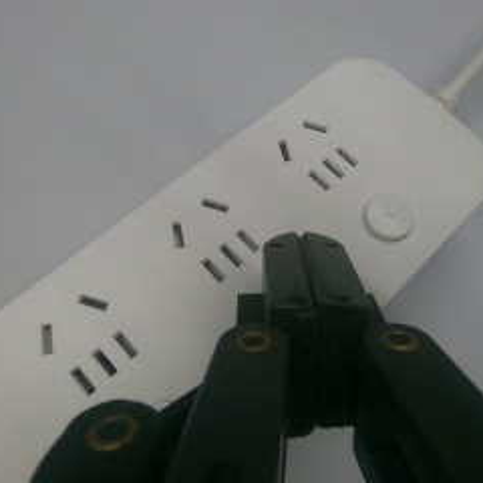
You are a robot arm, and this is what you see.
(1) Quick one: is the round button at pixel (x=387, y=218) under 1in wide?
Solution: Yes.
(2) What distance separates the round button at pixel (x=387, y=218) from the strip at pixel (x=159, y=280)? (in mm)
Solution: ~66mm
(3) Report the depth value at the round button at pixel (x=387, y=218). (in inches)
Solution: Somewhere near 5.0in.
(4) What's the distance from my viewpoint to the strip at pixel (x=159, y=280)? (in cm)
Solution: Maybe 11.6cm.
